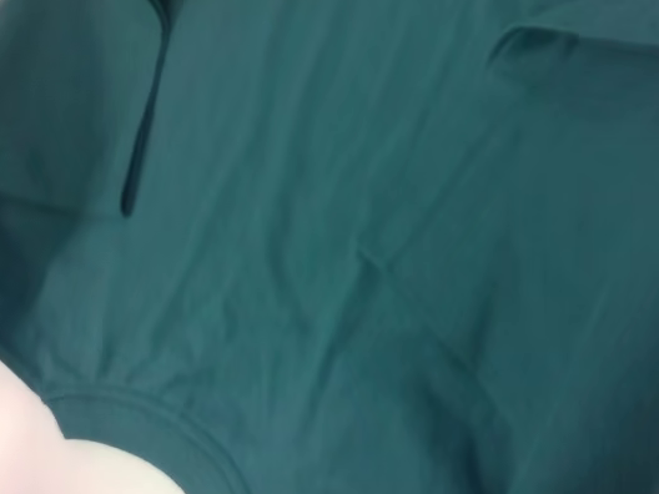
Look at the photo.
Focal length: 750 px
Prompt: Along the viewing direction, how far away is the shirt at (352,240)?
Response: 0.302 m.

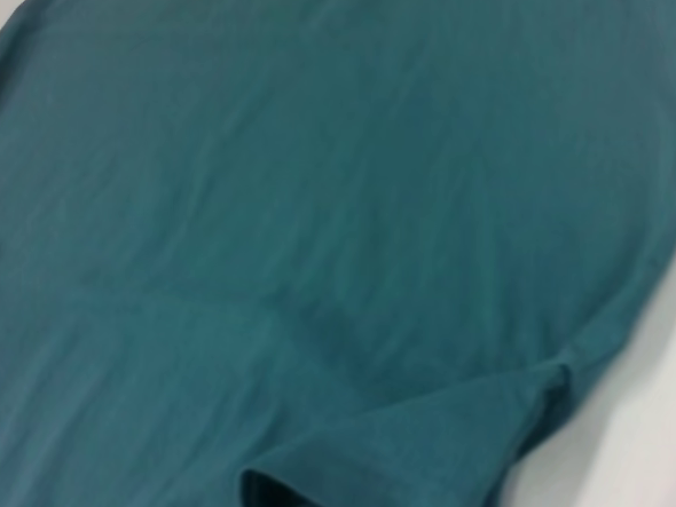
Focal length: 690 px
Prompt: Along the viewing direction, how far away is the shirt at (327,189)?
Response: 0.367 m.

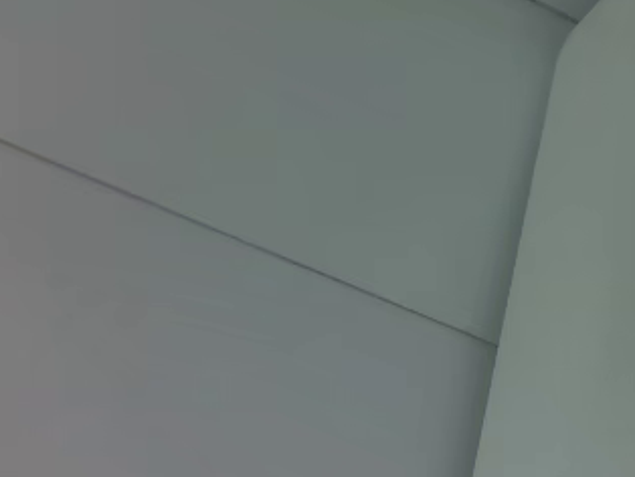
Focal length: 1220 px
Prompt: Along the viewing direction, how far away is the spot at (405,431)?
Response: 1.029 m.

